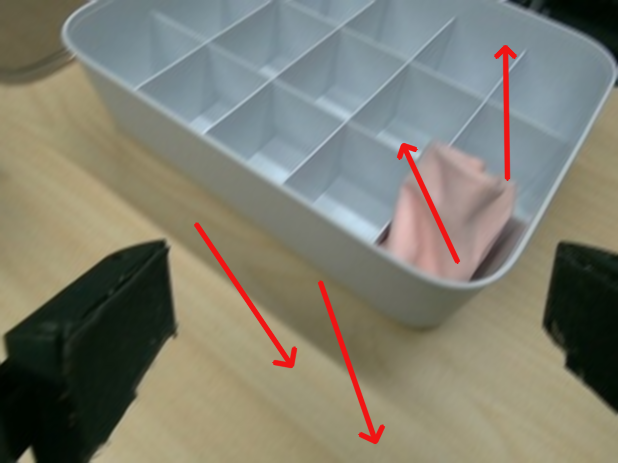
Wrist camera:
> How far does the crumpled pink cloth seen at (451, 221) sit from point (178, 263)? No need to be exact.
17 centimeters.
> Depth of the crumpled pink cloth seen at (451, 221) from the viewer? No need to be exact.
21 centimeters.
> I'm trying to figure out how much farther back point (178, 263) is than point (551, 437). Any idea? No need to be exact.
5 centimeters.
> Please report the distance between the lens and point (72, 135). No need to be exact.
33 centimeters.
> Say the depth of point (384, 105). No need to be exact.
31 centimeters.
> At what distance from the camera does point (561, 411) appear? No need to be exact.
23 centimeters.
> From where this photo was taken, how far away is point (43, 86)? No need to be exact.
36 centimeters.
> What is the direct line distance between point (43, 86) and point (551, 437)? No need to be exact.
45 centimeters.
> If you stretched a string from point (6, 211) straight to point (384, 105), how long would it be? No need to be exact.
28 centimeters.
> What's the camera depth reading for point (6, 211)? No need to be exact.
29 centimeters.
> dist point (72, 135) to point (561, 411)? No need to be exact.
38 centimeters.
